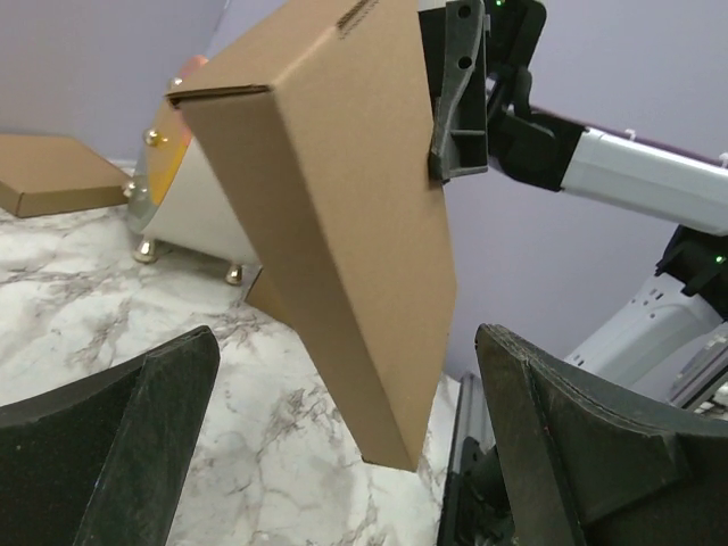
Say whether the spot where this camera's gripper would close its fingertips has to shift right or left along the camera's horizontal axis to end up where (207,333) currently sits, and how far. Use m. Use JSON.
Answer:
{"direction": "left", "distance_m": 0.043}

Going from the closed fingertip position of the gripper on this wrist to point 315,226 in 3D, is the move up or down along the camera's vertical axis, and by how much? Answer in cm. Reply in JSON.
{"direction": "up", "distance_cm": 3.3}

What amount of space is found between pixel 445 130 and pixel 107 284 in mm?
443

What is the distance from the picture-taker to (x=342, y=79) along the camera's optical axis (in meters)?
0.13

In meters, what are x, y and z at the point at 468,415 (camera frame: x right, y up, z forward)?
(0.160, -0.219, 0.713)

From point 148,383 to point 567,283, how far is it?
2.529 feet

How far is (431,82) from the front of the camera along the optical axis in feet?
0.91

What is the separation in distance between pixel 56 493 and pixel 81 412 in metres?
0.01

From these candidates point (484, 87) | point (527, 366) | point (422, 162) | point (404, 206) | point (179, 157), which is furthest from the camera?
point (179, 157)

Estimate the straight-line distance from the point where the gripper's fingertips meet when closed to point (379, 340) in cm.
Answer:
2.2

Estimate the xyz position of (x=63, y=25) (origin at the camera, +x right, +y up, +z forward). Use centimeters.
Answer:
(-40.6, 33.7, 58.7)

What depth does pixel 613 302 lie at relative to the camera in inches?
29.63

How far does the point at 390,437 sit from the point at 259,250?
11.4cm

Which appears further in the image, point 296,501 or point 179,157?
point 179,157

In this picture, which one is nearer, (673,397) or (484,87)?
(484,87)

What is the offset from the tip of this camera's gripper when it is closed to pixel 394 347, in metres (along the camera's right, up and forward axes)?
(0.018, -0.010, 0.034)

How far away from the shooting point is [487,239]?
2.559ft

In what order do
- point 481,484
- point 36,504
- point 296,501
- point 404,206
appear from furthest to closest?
point 481,484
point 296,501
point 404,206
point 36,504

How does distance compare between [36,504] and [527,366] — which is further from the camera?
[527,366]

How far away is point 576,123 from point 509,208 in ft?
1.34

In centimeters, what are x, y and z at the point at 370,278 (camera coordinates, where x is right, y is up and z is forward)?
(0.1, 0.0, 15.5)

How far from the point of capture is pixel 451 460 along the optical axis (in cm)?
59.2

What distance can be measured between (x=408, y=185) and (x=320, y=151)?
79 mm

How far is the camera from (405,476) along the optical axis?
0.52 metres

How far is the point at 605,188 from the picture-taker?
0.38 metres

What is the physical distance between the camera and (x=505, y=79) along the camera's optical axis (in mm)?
347

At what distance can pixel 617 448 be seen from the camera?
2.70 inches
